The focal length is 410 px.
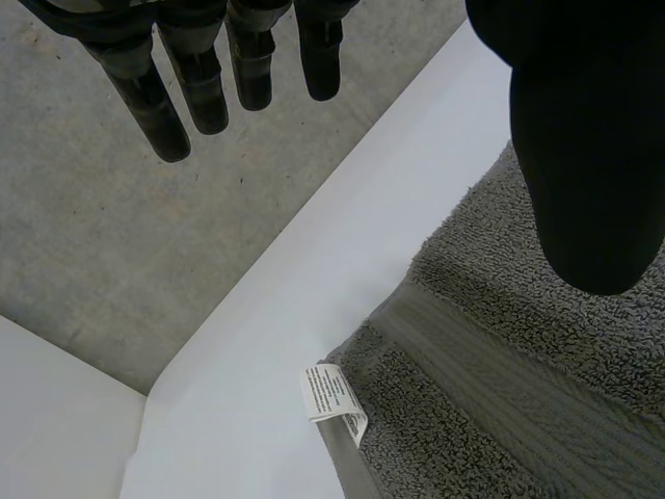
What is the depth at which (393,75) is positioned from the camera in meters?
0.666

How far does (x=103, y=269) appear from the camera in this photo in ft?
1.940

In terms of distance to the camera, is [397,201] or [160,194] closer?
[397,201]

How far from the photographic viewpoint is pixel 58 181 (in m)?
0.549

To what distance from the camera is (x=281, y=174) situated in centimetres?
64.3

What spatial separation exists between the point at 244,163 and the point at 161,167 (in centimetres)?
11.9

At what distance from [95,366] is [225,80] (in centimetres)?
47.0

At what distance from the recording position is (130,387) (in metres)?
0.633

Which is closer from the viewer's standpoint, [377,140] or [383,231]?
[383,231]

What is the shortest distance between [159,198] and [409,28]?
47.7 cm

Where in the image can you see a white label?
(333, 399)

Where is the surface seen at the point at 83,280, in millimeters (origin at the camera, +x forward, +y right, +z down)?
(586, -361, 39)

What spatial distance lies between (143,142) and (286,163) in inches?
8.10

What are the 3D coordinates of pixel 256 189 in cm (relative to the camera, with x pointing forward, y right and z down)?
(63.6, -12.1, -9.9)

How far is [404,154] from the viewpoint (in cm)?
47.9

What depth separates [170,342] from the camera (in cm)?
64.5

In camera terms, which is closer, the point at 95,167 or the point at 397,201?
the point at 397,201

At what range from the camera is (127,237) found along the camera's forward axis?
0.592 m

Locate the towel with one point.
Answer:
[499,395]
